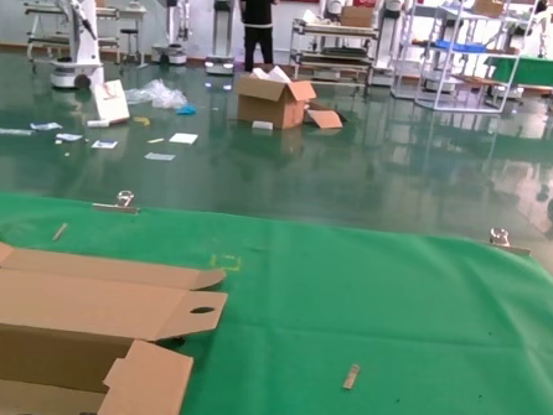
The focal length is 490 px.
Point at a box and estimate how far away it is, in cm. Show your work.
Position in the image: (274, 102)
Opposite edges: (238, 99), (304, 106)
Size in pixels = sqrt((304 - 238)^2 + (106 - 99)^2) = 66 px
Real size: about 56.8 cm
Depth = focal length * real size / size in pixels = 490 * 56.8 / 66 = 421.7 cm
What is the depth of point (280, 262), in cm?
64.1
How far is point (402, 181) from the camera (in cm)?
317.0
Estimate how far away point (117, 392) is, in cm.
33.2
